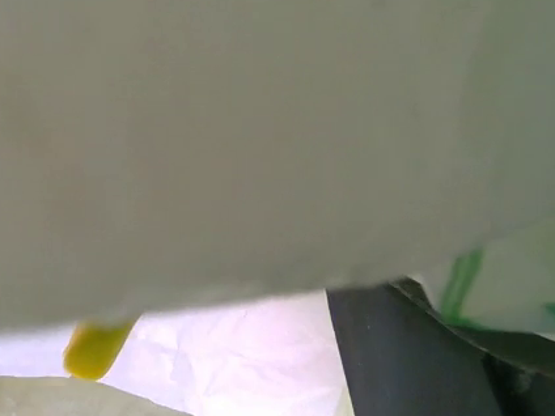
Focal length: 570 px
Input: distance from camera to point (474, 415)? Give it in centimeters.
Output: 8.2 centimeters
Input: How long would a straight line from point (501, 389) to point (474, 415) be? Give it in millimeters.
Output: 8 millimeters
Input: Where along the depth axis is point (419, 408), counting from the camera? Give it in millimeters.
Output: 99 millimeters
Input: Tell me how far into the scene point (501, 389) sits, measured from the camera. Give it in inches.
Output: 3.0 inches
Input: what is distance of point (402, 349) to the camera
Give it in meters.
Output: 0.106 meters
